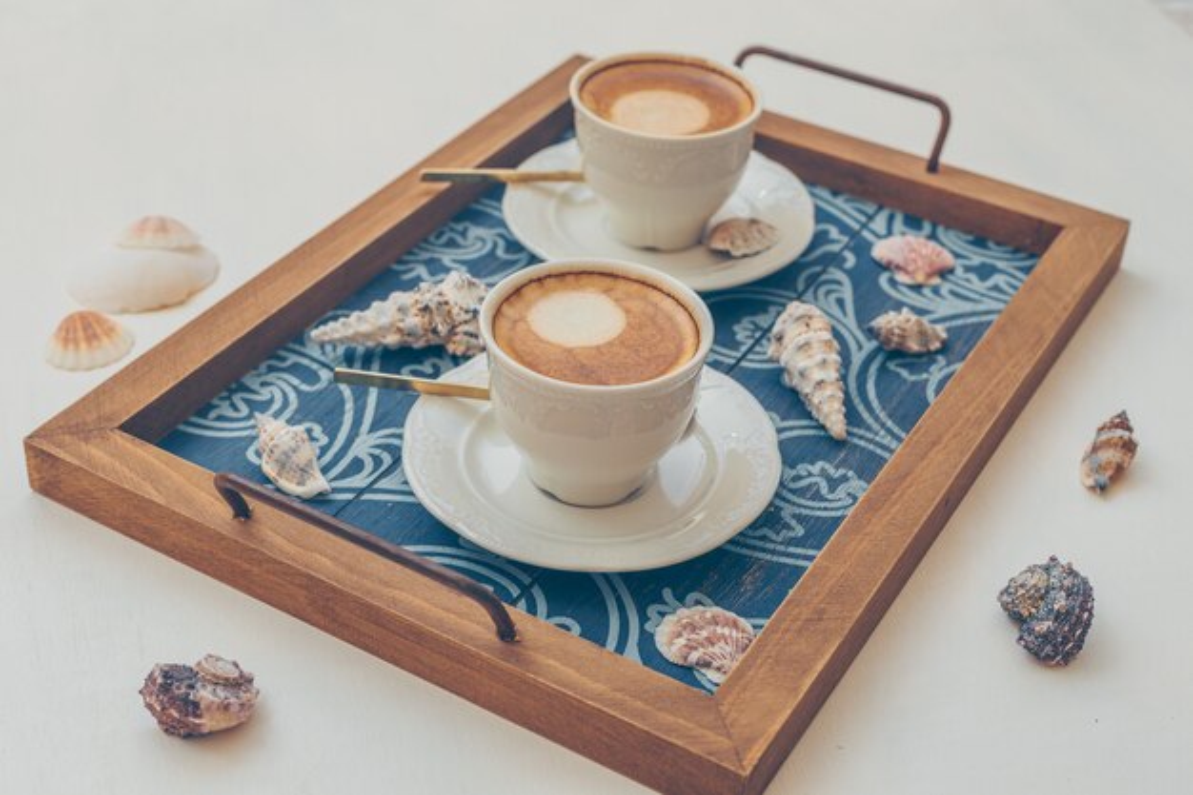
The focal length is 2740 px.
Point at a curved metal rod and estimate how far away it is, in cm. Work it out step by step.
Location: (368, 542)
Edges: (216, 477), (517, 630)
Apparent size = sqrt((517 - 216)^2 + (630 - 477)^2) = 338 px
Real size: about 12.2 cm
Distance from the camera = focal length * real size / apparent size = 2740 * 12.2 / 338 = 98.9 cm
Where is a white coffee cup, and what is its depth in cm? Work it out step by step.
Location: (593, 414)
Edges: (566, 502), (629, 264)
Apparent size = sqrt((629 - 566)^2 + (502 - 264)^2) = 246 px
Real size: about 9.3 cm
Distance from the camera = focal length * real size / apparent size = 2740 * 9.3 / 246 = 103.6 cm
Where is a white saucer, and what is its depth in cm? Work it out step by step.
Location: (612, 532)
Edges: (406, 479), (776, 487)
Apparent size = sqrt((776 - 406)^2 + (487 - 479)^2) = 370 px
Real size: about 14.5 cm
Distance from the camera = focal length * real size / apparent size = 2740 * 14.5 / 370 = 107.4 cm
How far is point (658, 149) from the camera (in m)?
1.200
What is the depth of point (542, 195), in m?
1.282
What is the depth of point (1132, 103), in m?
1.477
